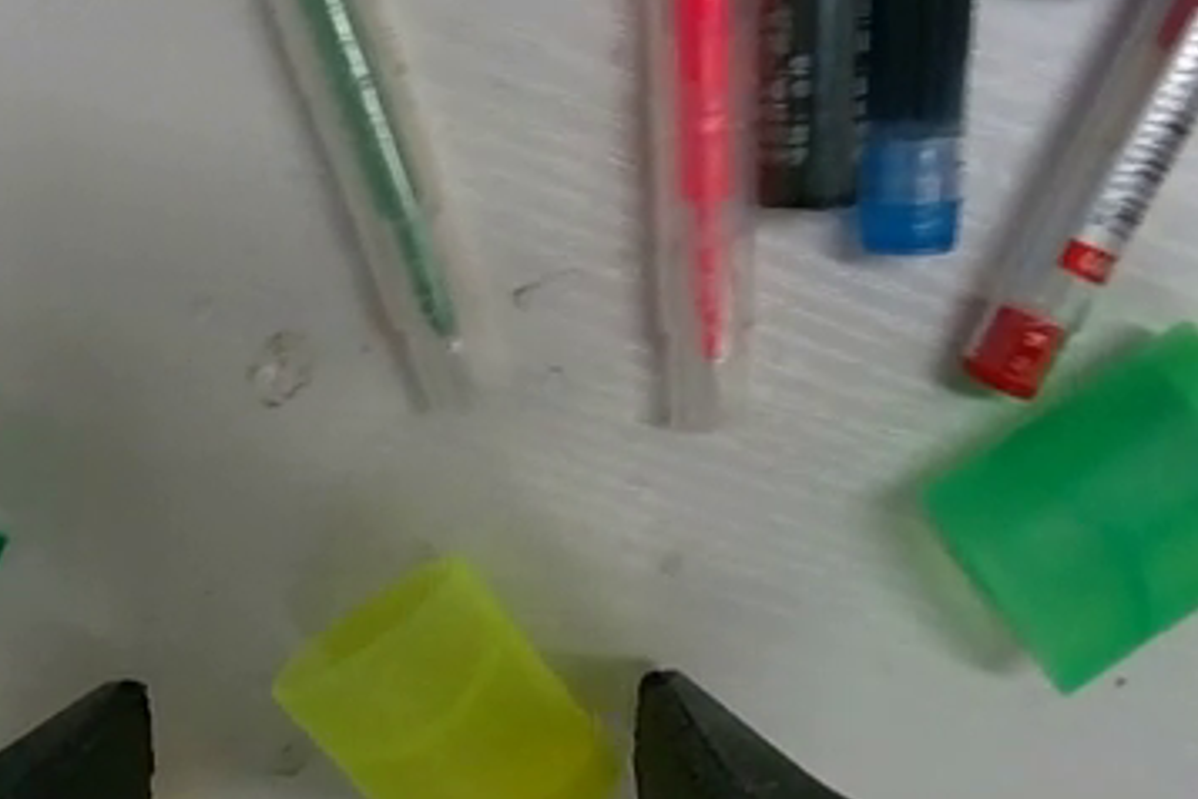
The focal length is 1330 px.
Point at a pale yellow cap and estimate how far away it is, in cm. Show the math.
Position in the image: (427, 699)
Edge pixels: (366, 796), (539, 658)
Apparent size = √((539 - 366)² + (796 - 658)²) = 221 px
Physical size ≈ 2.5 cm
Depth = focal length · physical size / apparent size = 1330 · 2.5 / 221 = 15.0 cm
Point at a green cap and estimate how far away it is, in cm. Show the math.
Position in the image: (1152, 488)
Edge pixels: (1058, 399), (1195, 610)
Apparent size = √((1195 - 1058)² + (610 - 399)²) = 252 px
Physical size ≈ 2.5 cm
Depth = focal length · physical size / apparent size = 1330 · 2.5 / 252 = 13.2 cm
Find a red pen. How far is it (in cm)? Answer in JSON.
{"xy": [696, 72], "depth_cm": 12.2}
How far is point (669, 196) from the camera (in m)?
0.13
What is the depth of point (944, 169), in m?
0.12
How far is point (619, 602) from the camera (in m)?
0.15
